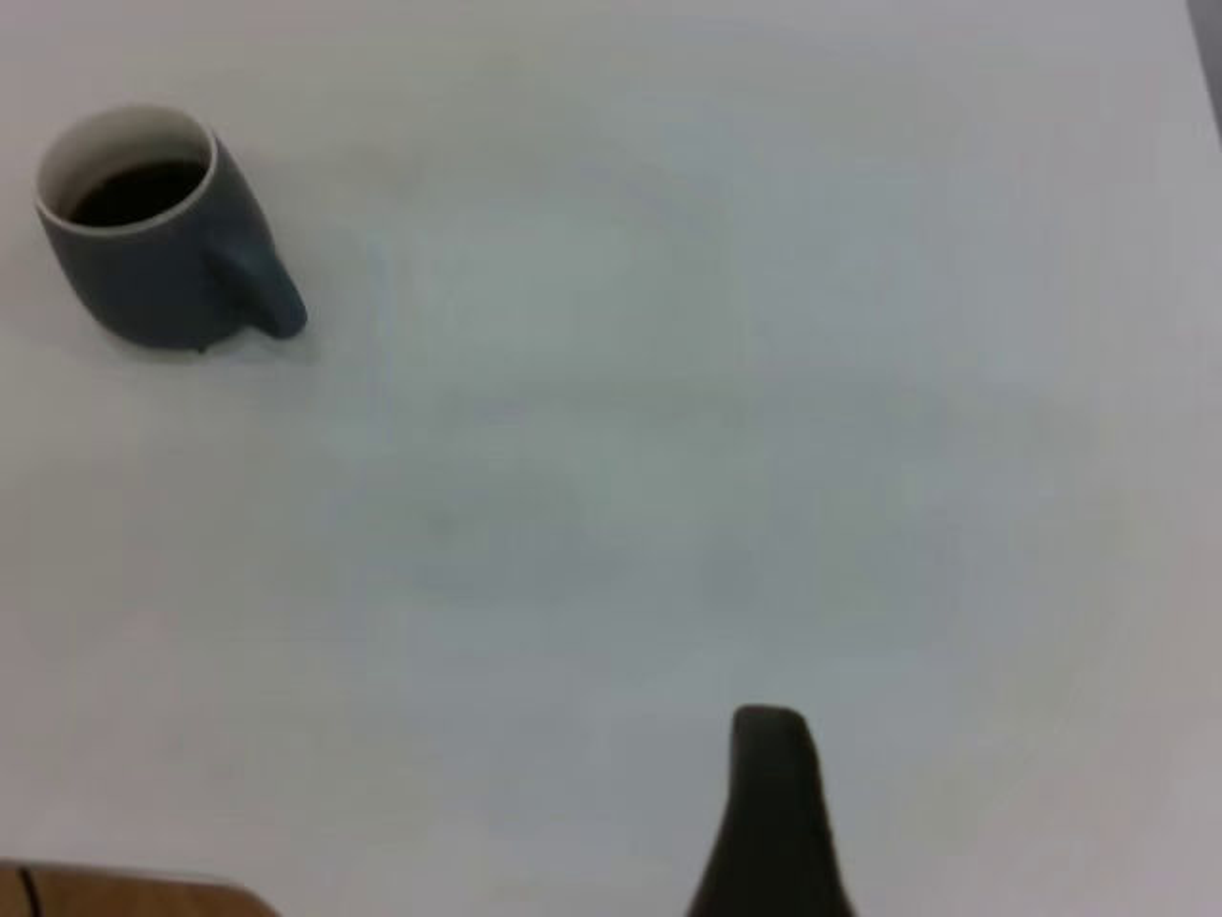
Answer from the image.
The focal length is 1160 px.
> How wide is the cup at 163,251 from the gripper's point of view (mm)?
91mm
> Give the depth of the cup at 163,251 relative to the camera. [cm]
51.1cm
